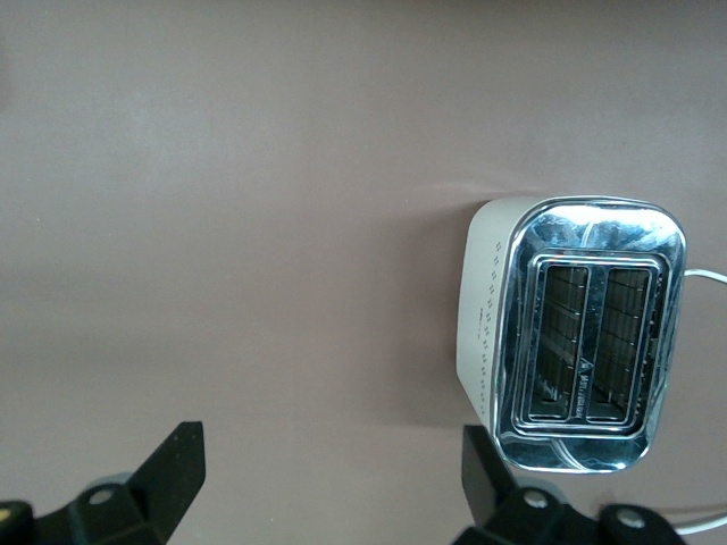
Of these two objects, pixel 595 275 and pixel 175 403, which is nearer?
pixel 595 275

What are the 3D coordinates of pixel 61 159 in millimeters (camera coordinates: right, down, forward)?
(-365, -138, 521)

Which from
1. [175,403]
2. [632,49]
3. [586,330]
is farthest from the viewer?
[175,403]

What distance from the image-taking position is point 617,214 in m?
0.35

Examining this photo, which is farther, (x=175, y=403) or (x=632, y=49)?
(x=175, y=403)

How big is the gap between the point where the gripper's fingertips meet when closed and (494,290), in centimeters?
26.1

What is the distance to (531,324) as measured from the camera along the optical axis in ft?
1.21

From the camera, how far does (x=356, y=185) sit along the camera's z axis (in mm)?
527

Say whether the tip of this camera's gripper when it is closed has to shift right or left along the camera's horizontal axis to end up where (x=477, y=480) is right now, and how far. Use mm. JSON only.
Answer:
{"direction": "right", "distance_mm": 43}

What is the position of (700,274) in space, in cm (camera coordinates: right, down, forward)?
(41.7, 0.0, 54.3)

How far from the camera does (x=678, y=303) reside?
371mm

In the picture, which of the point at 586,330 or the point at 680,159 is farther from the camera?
the point at 680,159

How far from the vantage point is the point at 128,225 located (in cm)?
53.4

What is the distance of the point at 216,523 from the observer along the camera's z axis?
1.969ft

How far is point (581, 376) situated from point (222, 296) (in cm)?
40.9

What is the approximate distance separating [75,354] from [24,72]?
0.34m

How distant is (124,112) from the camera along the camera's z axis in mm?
513

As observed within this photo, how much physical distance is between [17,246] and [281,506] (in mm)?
475

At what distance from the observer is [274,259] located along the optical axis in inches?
21.30

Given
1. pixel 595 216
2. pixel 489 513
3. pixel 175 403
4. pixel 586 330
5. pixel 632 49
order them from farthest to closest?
pixel 175 403, pixel 632 49, pixel 586 330, pixel 595 216, pixel 489 513

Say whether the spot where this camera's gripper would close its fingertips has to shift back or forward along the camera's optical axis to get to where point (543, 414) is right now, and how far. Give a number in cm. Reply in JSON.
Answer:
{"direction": "forward", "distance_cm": 22.8}

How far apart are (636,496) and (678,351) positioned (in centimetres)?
21.0

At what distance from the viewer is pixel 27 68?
1.657ft

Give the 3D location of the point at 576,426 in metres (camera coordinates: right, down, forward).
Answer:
(0.188, 0.136, 0.390)

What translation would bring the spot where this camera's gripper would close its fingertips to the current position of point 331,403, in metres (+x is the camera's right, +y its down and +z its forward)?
(-0.035, 0.109, 0.408)

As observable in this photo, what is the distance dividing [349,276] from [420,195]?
0.13m

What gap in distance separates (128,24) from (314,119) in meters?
0.23
